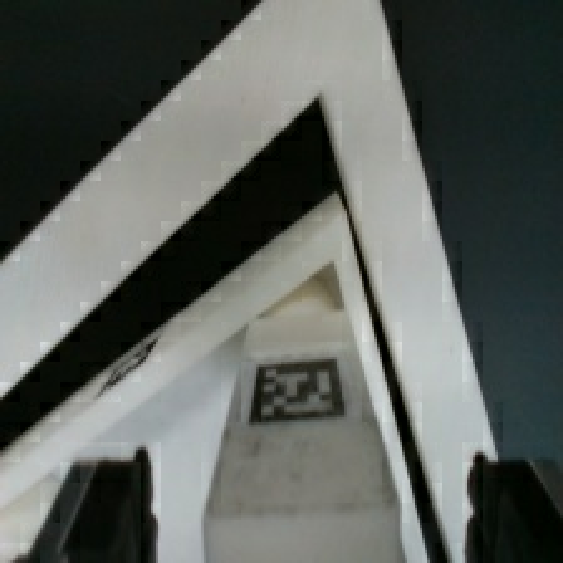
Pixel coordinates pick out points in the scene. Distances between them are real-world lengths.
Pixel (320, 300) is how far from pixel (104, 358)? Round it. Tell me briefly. Roughly 8 cm.
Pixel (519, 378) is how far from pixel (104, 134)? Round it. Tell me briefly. Roughly 16 cm.
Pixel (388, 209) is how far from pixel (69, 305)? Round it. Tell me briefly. Roughly 10 cm.
